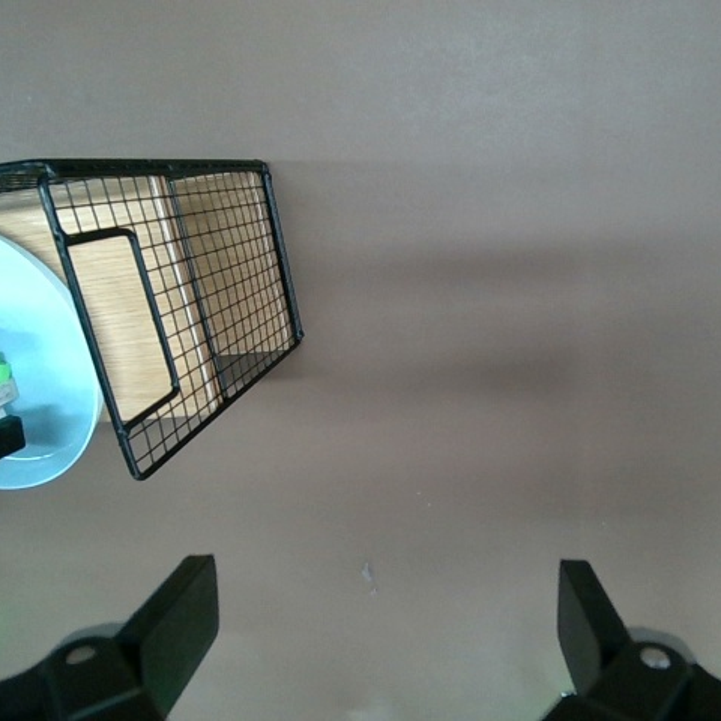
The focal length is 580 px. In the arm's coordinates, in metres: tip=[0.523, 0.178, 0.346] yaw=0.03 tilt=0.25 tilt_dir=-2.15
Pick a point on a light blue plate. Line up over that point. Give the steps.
Light blue plate: pixel (5, 293)
Going straight down, the gripper lands at: (473, 304)
Error right in the image: about -0.288 m
Error up in the image: about 0.039 m
Image right, in the arm's axes = (cos(yaw), sin(yaw)) = (cos(0.03), sin(0.03)) = (1.000, 0.030)
Image up, in the arm's axes = (-sin(yaw), cos(yaw)) = (-0.030, 1.000)
Move = error right * image right + error up * image up = -0.288 * (1.000, 0.030) + 0.039 * (-0.030, 1.000) = (-0.289, 0.030) m
Target = tip + move = (0.523, 0.178) + (-0.289, 0.030) = (0.234, 0.208) m
Length of the move = sqrt((-0.289)^2 + 0.030^2) = 0.291 m
Lined up before moving (within 0.02 m)? 0.291 >= 0.02, so no
